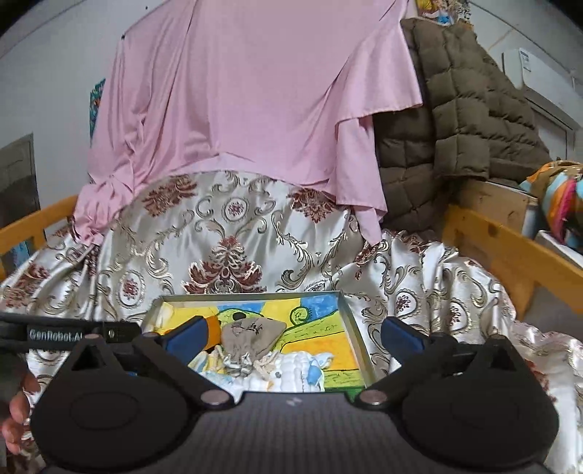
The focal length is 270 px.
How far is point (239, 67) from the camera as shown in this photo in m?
0.808

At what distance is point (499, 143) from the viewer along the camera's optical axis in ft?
1.659

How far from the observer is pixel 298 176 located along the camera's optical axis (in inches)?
34.97

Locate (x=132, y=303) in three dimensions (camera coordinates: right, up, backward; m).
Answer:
(-0.319, -0.098, -0.458)

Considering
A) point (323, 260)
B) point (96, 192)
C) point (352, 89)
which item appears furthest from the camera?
point (96, 192)

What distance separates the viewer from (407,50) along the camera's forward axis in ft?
1.724

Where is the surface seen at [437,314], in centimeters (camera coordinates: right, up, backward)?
(22.4, -9.5, -37.7)

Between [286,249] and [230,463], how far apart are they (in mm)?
528

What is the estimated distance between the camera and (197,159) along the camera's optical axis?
30.53 inches

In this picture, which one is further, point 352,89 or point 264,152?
point 264,152

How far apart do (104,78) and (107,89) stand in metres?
0.112

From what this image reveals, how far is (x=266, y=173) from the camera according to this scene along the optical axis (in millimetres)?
734

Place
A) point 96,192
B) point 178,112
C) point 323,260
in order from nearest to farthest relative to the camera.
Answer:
1. point 323,260
2. point 96,192
3. point 178,112

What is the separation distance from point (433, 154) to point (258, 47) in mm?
737

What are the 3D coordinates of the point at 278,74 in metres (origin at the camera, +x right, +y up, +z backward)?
(-0.058, 0.651, -0.829)

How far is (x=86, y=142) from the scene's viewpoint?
90.2cm

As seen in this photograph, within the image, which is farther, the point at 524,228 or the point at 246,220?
the point at 246,220

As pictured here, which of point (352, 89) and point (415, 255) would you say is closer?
point (415, 255)

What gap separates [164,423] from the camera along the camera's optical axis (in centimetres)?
4.3

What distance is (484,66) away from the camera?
0.440 metres

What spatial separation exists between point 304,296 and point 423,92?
58.4 cm

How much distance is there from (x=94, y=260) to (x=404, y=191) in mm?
773

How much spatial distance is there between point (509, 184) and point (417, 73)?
0.368 meters
